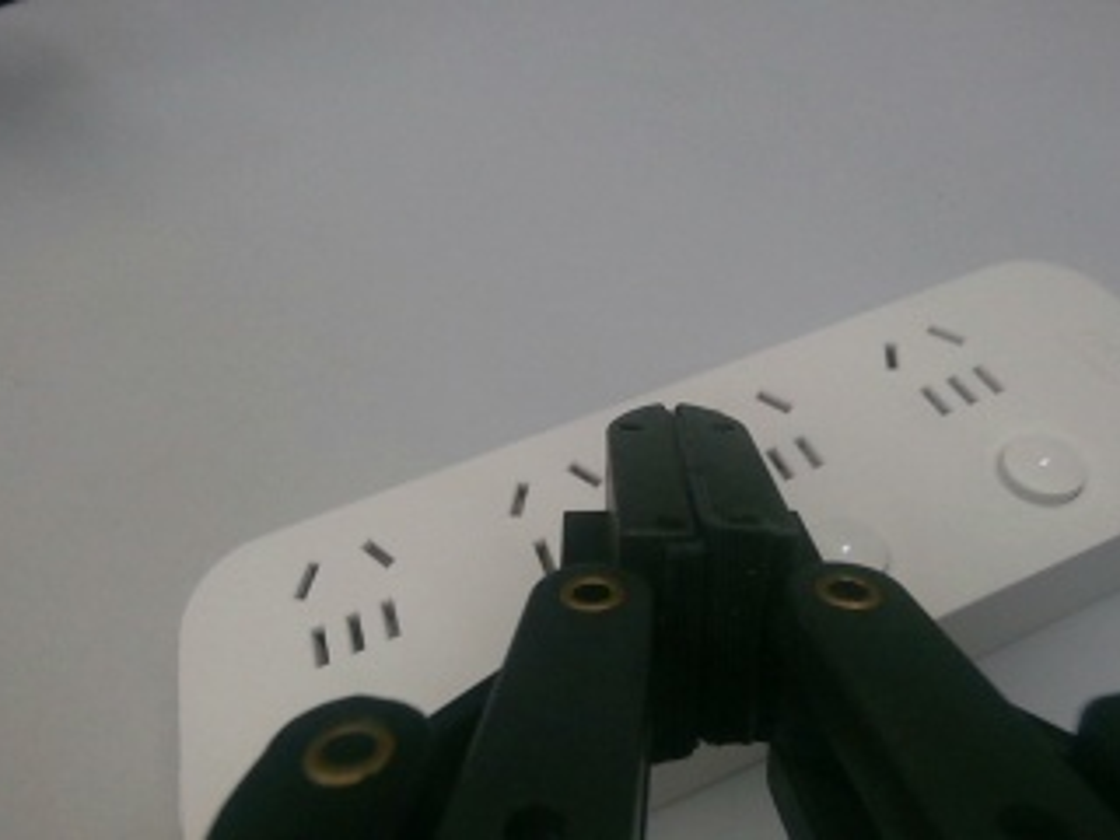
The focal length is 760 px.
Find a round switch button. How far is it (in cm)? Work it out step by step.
Location: (1044, 474)
Edges: (999, 469), (1083, 469)
Span in the image = 1083 − 999 = 84 px
Real span ≈ 1.5 cm
Distance from the camera = focal length × real span / span in the image = 760 × 1.5 / 84 = 13.6 cm
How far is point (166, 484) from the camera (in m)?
0.199
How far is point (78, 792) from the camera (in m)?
0.151
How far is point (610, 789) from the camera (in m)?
0.050
